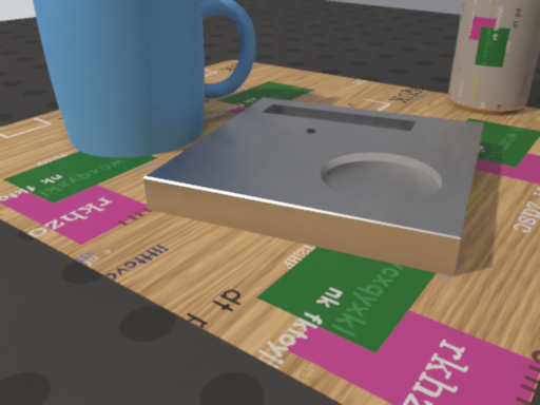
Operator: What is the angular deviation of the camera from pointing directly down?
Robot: Roughly 62°
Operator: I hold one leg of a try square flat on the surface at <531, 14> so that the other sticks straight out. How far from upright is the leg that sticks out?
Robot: Roughly 90°
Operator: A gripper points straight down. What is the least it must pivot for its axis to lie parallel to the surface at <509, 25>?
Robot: Roughly 0°
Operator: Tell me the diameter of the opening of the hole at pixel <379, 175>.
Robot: Roughly 53 mm
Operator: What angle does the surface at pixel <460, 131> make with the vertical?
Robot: Roughly 90°
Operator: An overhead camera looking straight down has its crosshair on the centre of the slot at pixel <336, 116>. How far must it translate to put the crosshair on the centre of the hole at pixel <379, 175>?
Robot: Roughly 82 mm
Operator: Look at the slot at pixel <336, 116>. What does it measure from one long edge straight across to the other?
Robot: Roughly 17 mm
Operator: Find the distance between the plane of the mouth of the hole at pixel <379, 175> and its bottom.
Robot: Roughly 4 mm
